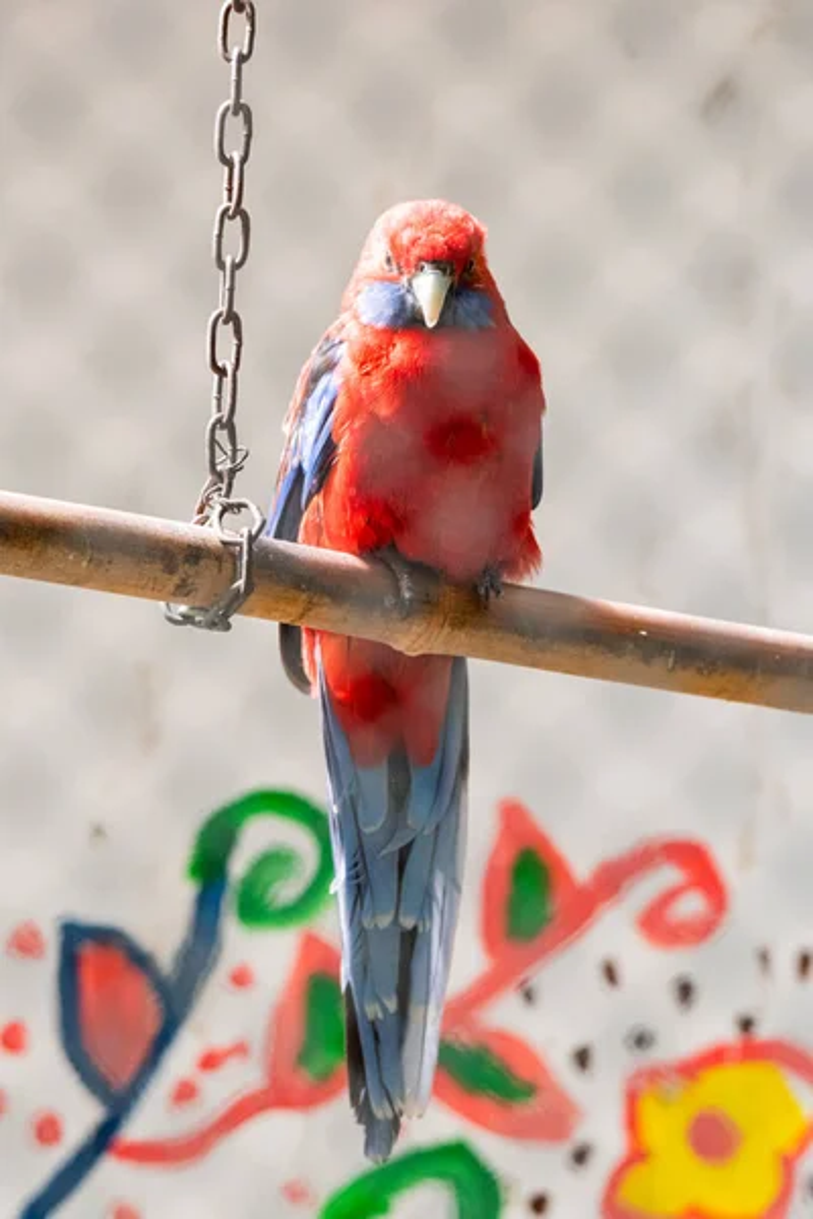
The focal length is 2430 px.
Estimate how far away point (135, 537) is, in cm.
70.7
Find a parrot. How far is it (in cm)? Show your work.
Location: (462, 517)
Opposite edges: (381, 1159), (421, 200)
Span in pixels = √((421 − 381)² + (1159 − 200)²) = 960 px
Actual span ≈ 33.5 cm
Distance from the camera = focal length × actual span / span in pixels = 2430 × 33.5 / 960 = 84.8 cm
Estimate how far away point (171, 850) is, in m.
1.037
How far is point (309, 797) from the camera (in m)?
1.051
